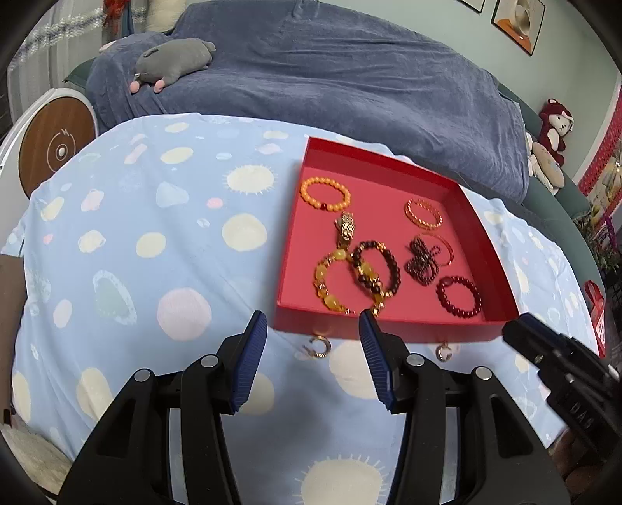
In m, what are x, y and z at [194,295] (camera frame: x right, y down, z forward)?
(-0.096, 0.035, 0.178)

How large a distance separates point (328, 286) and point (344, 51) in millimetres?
1232

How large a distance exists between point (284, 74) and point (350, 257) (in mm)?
1110

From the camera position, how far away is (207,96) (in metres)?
0.681

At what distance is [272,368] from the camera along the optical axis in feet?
0.514

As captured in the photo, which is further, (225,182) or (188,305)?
(225,182)

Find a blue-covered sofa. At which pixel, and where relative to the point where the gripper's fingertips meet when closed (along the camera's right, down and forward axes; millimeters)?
(331,78), offset (93, -863, 785)

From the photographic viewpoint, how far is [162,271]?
0.602 feet

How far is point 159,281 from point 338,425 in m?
0.184

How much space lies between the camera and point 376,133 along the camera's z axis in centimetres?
78.4

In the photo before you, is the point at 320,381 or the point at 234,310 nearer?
the point at 320,381

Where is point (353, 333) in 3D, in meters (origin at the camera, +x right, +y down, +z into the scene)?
(0.031, 0.061, 0.171)

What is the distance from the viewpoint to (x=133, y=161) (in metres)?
0.270

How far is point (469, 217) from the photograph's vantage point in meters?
0.279

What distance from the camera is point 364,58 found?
88.6 centimetres

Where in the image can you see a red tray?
(389, 328)

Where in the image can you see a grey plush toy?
(175, 58)

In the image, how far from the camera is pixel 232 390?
0.213 ft

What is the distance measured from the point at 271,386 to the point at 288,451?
5.1cm

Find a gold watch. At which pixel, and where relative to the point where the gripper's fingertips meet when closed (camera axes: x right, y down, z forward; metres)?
(345, 227), offset (0.035, -0.060, 0.115)
